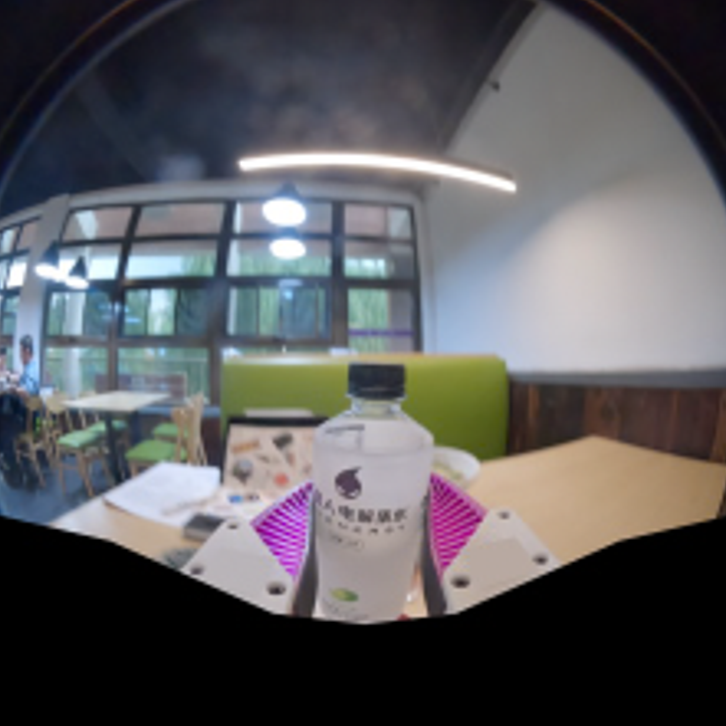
**What's the distance to pixel (x=438, y=182) from the camera position? I need it in m.**
2.56

**Estimate, in the real 3D scene, the distance from pixel (x=474, y=336) to pixel (x=146, y=215). I need it in m.**
3.88

**What's the as-the-crow-flies distance from pixel (x=346, y=271) to pixel (x=369, y=323)? I need it in m.**
0.66

**Which is farther away in this picture, pixel (x=346, y=271) or pixel (x=280, y=251)?**
pixel (x=346, y=271)

**Distance of pixel (x=474, y=336) from the lens? I need it in m.**
2.13

**Which one is deeper in the image, pixel (x=369, y=323) or pixel (x=606, y=340)?**
pixel (x=369, y=323)

**Determine the distance from pixel (x=438, y=182) to pixel (x=606, y=340). I need it in m.**
2.51

**depth from camera for pixel (x=146, y=215)
I need it in m.**
2.33

